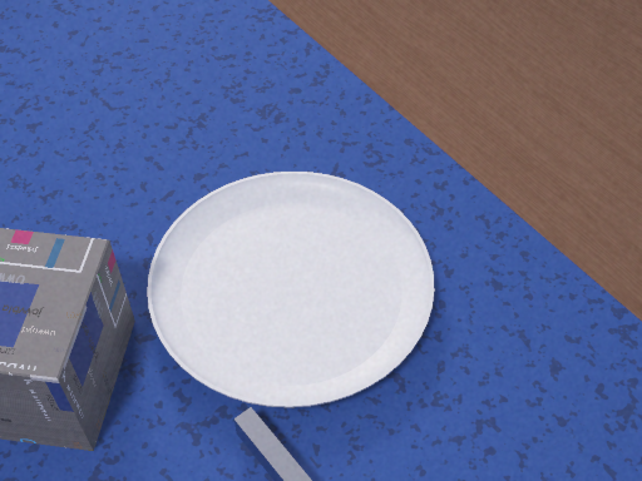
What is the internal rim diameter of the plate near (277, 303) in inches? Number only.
6
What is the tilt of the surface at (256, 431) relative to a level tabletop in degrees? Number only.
1
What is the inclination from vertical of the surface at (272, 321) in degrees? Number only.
90
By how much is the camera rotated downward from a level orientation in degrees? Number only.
52
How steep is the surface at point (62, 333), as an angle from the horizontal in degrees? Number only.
0
